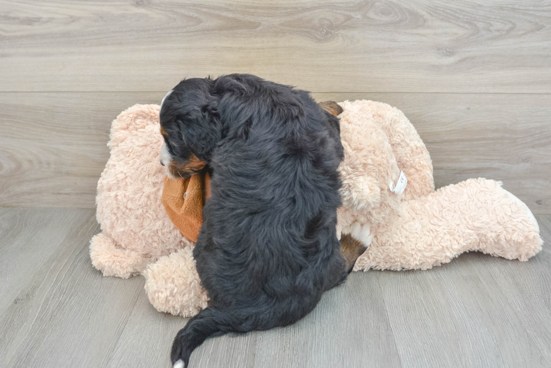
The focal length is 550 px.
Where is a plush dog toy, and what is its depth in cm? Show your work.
Location: (363, 214)
Edge pixels: (100, 211), (525, 204)
Size in pixels = √((525 − 100)² + (211 − 204)²) = 425 px
Physical size ≈ 51.0 cm
Depth = focal length × physical size ÷ size in pixels = 550 × 51.0 ÷ 425 = 66.0 cm
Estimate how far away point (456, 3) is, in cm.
68.3
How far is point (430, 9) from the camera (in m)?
0.685
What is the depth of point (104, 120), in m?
0.752
